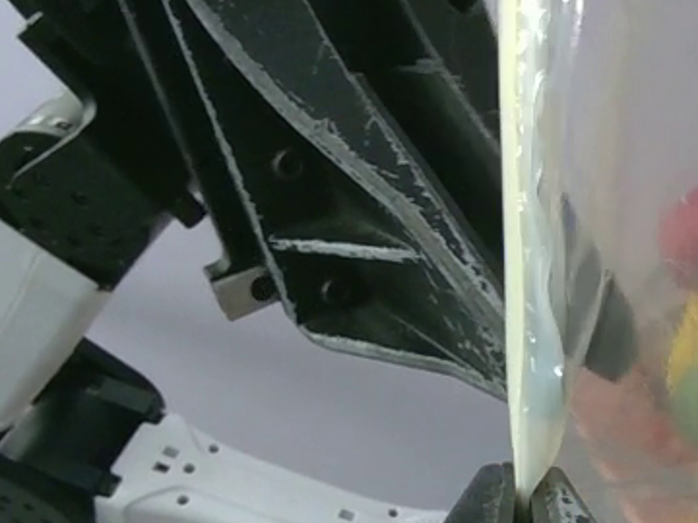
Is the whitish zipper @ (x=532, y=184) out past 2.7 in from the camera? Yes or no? Yes.
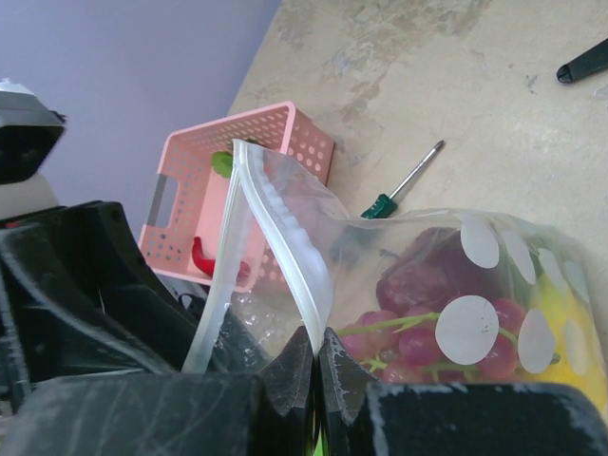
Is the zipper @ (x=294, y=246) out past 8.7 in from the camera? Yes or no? No.
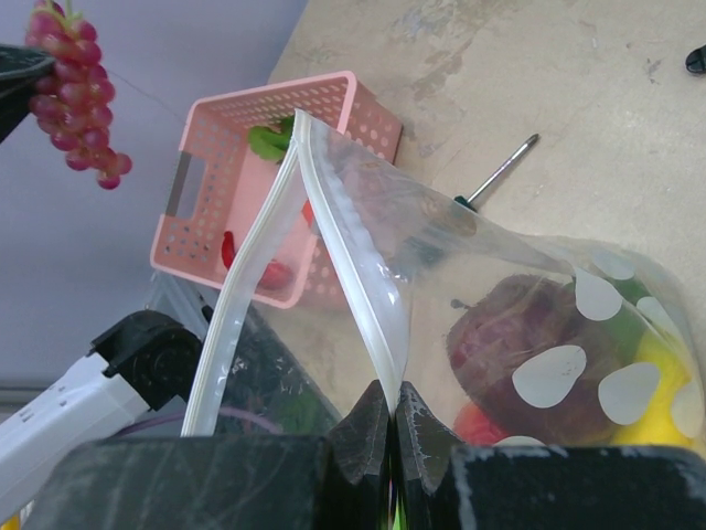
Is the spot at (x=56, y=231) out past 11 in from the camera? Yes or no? Yes.
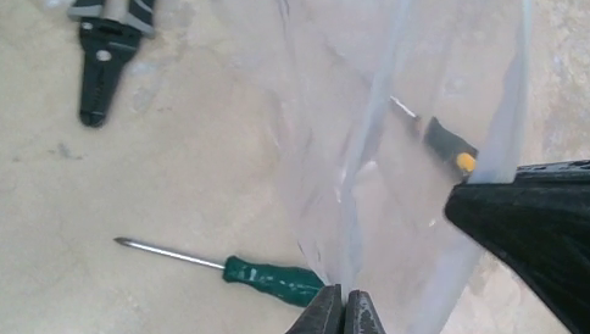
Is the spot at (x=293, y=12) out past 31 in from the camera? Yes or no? No.
